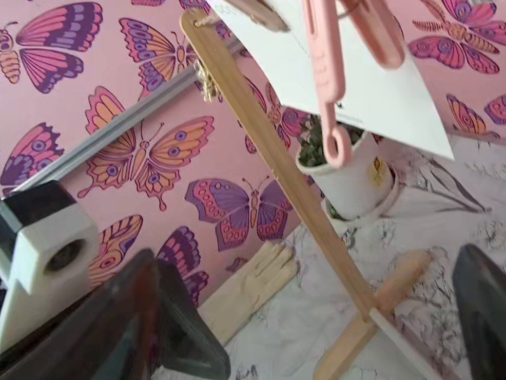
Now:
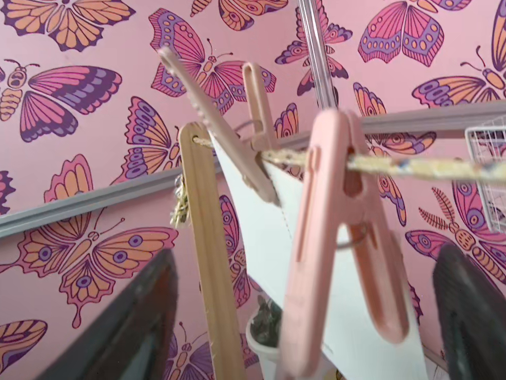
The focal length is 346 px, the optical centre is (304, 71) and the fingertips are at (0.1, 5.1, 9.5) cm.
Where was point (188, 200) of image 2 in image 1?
[212, 77]
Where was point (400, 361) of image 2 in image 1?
[402, 80]
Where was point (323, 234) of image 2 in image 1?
[322, 10]
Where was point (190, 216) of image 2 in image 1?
[219, 90]
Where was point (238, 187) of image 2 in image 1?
[249, 29]
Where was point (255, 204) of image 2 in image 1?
[268, 37]
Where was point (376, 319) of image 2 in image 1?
[381, 61]
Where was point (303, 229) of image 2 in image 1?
[310, 13]
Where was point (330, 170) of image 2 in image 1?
out of view
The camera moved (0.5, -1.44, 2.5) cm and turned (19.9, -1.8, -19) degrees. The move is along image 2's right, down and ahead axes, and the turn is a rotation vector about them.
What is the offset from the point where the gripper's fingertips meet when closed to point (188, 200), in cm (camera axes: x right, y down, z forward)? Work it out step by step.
In image 1: (212, 77)
Lens distortion: small, but non-square pixels can throw off triangulation
Depth ≈ 31.5 cm
Right of the camera ≈ -10.6 cm
Down from the camera ≈ 11.0 cm
Offset = (right, down, depth) - fingertips = (-10.6, 11.0, 31.5) - (0.1, 5.1, 9.5) = (-10.7, 5.9, 22.0) cm
Between the fingers? no
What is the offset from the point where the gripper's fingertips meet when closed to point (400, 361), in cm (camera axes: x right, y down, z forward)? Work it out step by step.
In image 1: (402, 80)
Lens distortion: small, but non-square pixels can throw off triangulation
Depth ≈ 11.3 cm
Right of the camera ≈ 3.1 cm
Down from the camera ≈ 8.8 cm
Offset = (right, down, depth) - fingertips = (3.1, 8.8, 11.3) - (0.1, 5.1, 9.5) = (3.0, 3.7, 1.8) cm
Between the fingers? no
